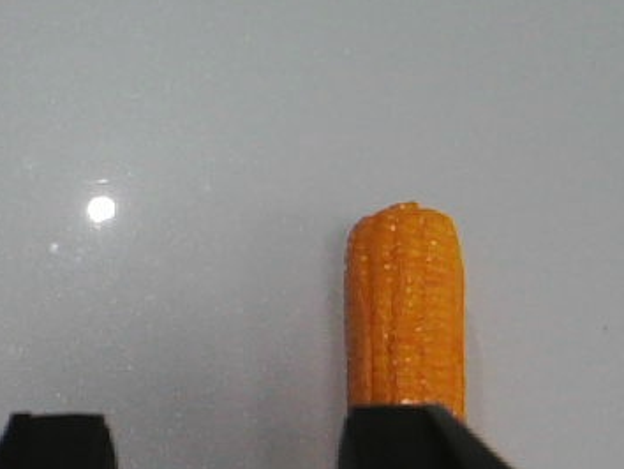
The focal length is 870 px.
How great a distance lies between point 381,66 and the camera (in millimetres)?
414

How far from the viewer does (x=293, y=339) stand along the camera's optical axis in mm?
346

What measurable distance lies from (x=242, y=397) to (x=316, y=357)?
0.110 ft

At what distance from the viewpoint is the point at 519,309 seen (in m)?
0.36

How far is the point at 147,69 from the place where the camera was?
0.41 meters

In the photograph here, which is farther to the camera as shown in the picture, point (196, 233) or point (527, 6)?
point (527, 6)

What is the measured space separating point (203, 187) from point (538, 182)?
0.14 m

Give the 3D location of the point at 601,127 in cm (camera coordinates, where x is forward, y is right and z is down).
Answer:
(40.3, 12.6, -4.7)

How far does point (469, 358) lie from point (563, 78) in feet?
0.48

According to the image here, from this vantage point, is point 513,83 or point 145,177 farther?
point 513,83

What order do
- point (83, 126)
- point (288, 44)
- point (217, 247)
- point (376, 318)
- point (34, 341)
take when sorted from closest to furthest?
point (376, 318), point (34, 341), point (217, 247), point (83, 126), point (288, 44)

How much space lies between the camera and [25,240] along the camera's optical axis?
0.36 meters

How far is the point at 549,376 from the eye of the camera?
346 millimetres

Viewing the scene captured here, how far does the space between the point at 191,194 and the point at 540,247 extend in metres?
0.15

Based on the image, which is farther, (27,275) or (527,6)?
(527,6)

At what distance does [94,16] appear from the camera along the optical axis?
42.2 centimetres

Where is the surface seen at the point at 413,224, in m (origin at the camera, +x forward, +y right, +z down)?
(0.326, 0.037, -0.004)

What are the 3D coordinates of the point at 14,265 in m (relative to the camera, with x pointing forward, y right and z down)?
(0.354, -0.125, 0.013)

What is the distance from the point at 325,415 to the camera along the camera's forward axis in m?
0.33

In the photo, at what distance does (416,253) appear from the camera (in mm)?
320

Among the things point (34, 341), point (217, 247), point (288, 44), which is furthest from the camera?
point (288, 44)

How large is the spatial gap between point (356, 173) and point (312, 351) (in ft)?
0.28
